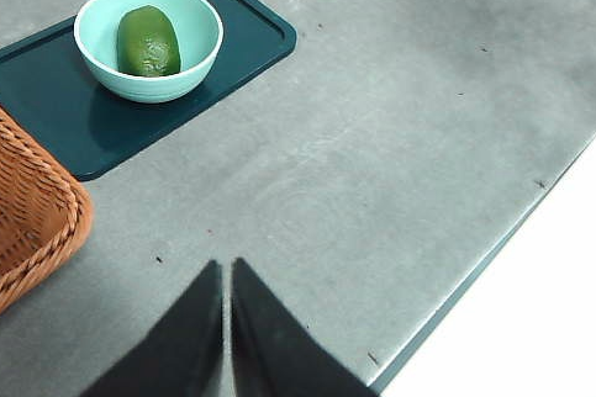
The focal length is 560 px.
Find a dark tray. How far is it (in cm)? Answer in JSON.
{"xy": [38, 78], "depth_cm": 49.0}
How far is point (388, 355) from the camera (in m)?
0.370
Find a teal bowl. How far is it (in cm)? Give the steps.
Location: (195, 20)
Edges: (77, 42), (221, 42)
Size in pixels = 221 − 77 = 144 px
Actual size ≈ 11.7 cm
Depth = focal length × actual size ÷ size in pixels = 560 × 11.7 ÷ 144 = 45.5 cm
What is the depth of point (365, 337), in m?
0.376
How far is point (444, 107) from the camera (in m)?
0.509
